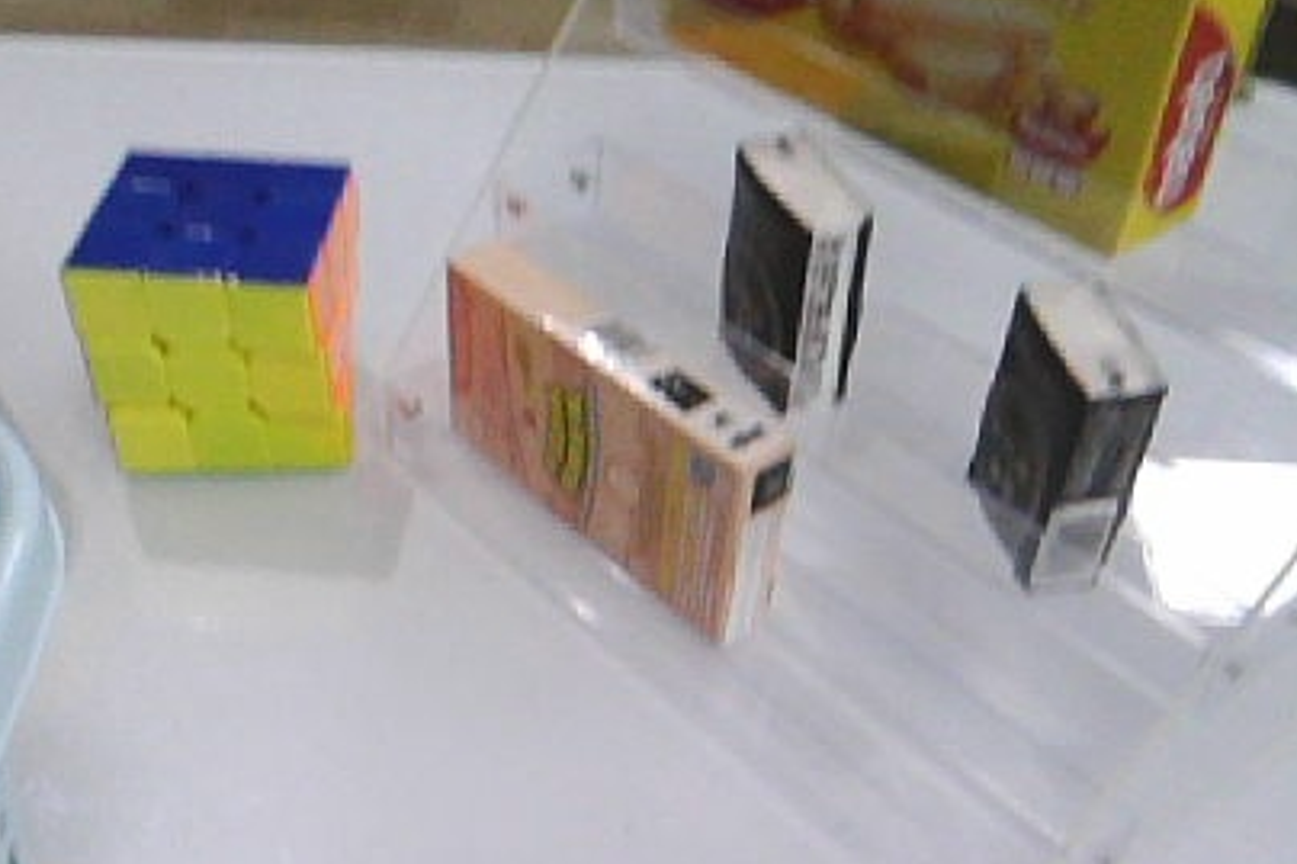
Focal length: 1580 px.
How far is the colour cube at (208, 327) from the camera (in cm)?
58.2
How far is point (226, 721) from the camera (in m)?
0.525
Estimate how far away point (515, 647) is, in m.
0.548
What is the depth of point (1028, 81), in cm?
44.3
